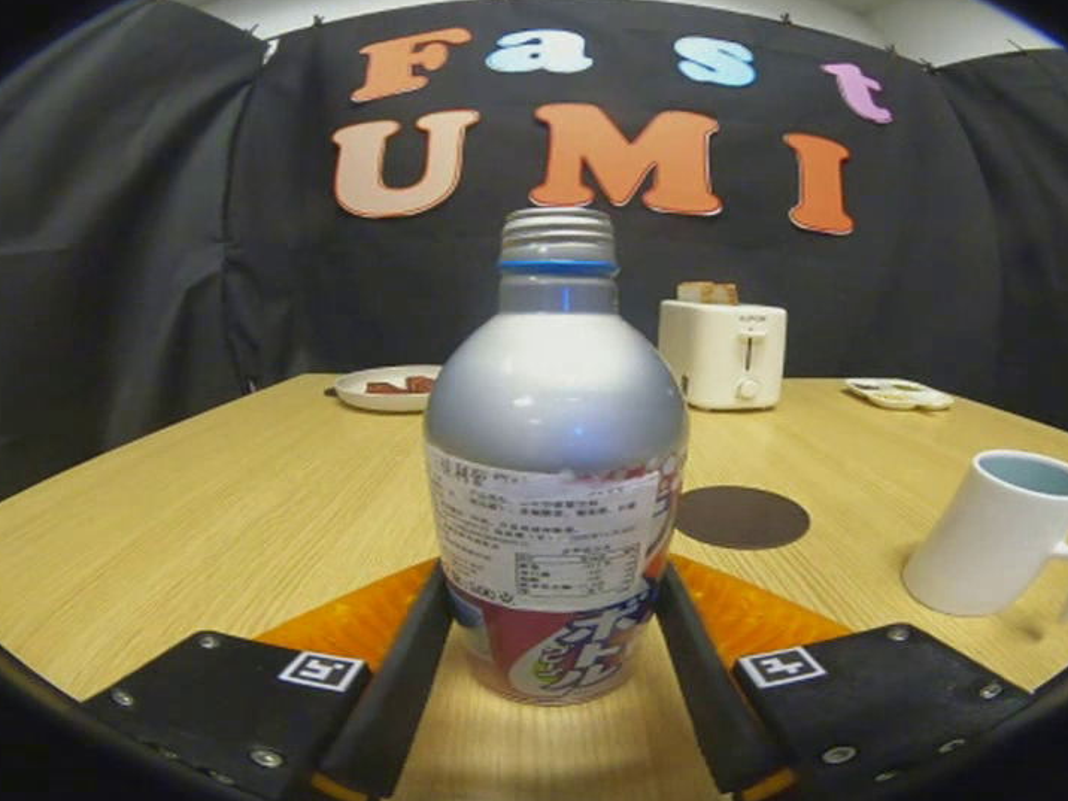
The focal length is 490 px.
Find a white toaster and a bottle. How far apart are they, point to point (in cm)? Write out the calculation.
White toaster: at (722, 339), depth ≈ 49.8 cm
Bottle: at (557, 406), depth ≈ 9.5 cm
Gap across the image ≈ 20.9 cm
Depth gap = 49.8 - 9.5 = 40.3 cm
Straight-line distance = √(gap across the image² + depth gap²) = √(20.9² + 40.3²) = 45.4 cm
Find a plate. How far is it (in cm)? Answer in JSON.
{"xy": [397, 399], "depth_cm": 49.6}
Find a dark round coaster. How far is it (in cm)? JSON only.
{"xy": [742, 518], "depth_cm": 25.5}
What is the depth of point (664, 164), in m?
0.653
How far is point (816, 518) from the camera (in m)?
0.244
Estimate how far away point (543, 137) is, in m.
0.662
